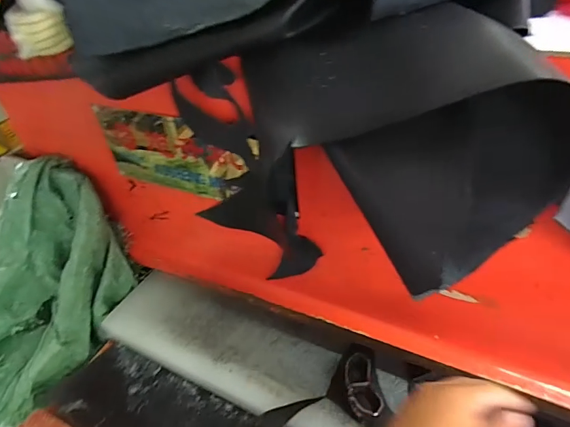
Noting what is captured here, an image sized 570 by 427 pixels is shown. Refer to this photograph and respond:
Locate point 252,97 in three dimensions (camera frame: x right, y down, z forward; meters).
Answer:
(-0.030, -0.105, 0.373)

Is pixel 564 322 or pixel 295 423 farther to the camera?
pixel 295 423

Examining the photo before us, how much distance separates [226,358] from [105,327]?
0.684ft

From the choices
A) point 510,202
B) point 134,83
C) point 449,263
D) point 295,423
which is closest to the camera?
point 510,202

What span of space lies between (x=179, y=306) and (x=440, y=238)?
0.47 m

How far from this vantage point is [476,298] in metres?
0.42

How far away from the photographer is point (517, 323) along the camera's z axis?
0.42 metres

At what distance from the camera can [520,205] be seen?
0.867ft

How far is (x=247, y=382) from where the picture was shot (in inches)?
20.75

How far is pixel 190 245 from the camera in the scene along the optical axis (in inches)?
23.09

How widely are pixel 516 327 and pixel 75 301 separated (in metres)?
0.57

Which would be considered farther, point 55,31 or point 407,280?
point 55,31

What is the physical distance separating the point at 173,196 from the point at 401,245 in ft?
1.16

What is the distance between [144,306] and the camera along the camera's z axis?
63.7 cm

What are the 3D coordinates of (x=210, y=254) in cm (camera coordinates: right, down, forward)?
(-10.9, 6.0, 57.8)

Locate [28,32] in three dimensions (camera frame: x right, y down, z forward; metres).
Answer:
(-0.246, -0.173, 0.390)

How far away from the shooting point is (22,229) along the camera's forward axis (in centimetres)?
58.5

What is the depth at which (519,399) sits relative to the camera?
1.120ft

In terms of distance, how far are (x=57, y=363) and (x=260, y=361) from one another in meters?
0.32

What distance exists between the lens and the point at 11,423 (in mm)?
578

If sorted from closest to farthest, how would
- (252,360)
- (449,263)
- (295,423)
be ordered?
(449,263), (295,423), (252,360)

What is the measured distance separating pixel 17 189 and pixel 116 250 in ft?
0.54

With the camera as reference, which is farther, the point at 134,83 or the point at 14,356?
the point at 14,356
